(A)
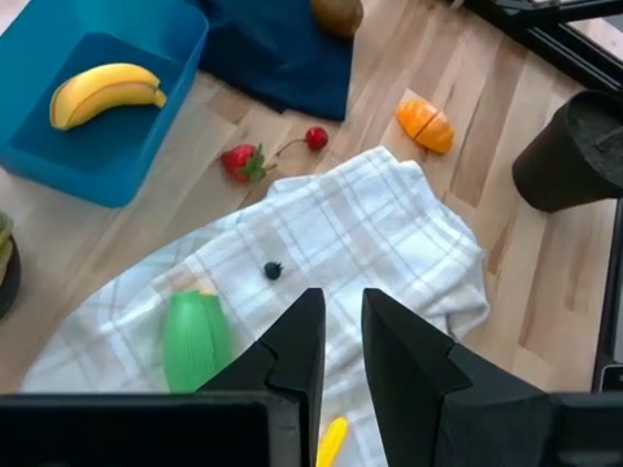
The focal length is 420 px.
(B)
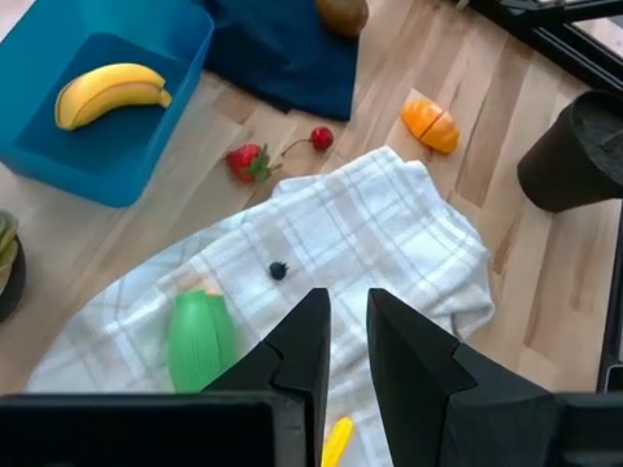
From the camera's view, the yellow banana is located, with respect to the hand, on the left.
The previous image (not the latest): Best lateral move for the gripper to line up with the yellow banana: left.
